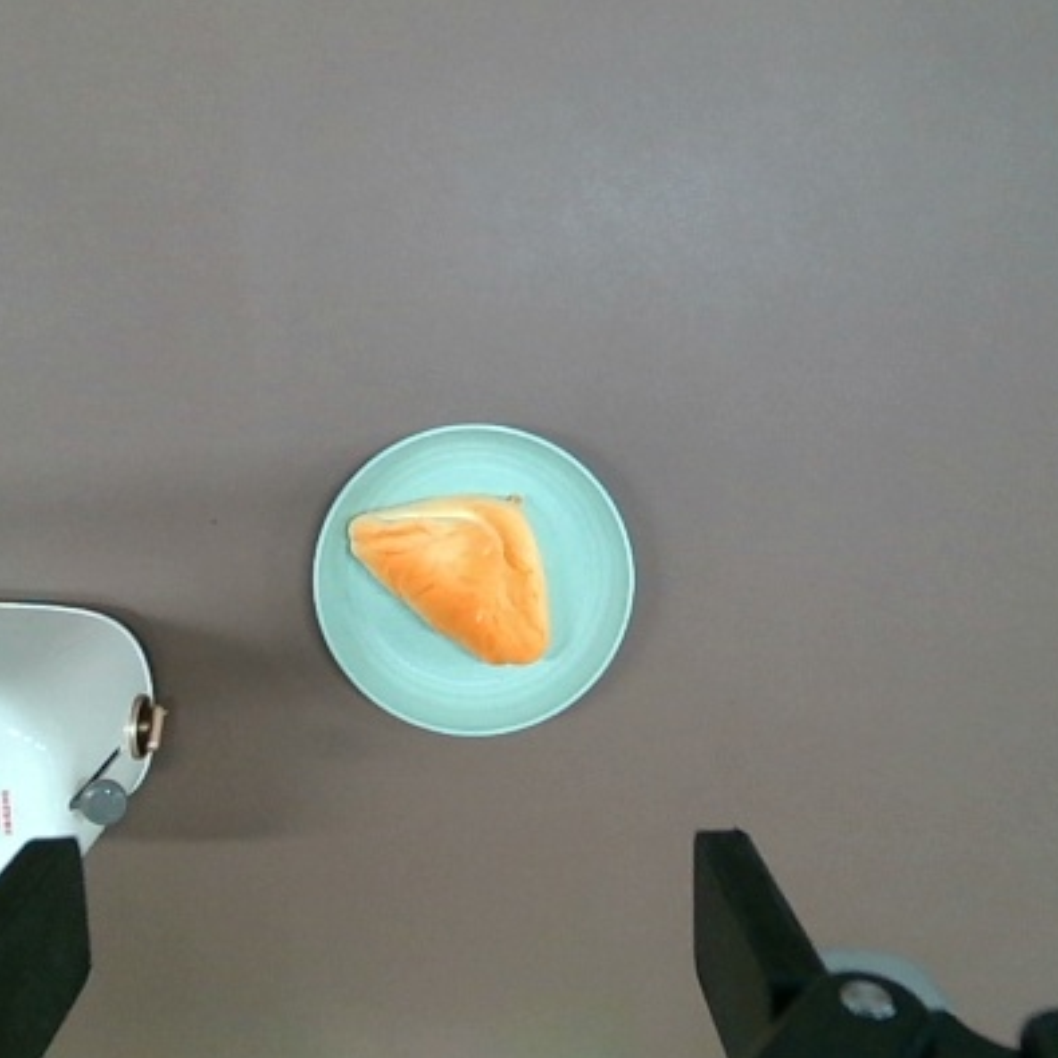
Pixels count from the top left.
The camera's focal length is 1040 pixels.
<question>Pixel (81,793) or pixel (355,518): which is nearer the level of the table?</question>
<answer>Pixel (355,518) is lower.</answer>
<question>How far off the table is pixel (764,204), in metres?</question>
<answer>Its height is 0.000 metres.</answer>
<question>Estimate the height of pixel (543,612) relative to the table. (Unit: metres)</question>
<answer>It's 0.021 metres up.</answer>
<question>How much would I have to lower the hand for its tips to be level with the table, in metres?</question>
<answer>I'd estimate 0.507 metres.</answer>
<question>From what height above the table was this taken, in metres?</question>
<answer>It's 0.653 metres up.</answer>
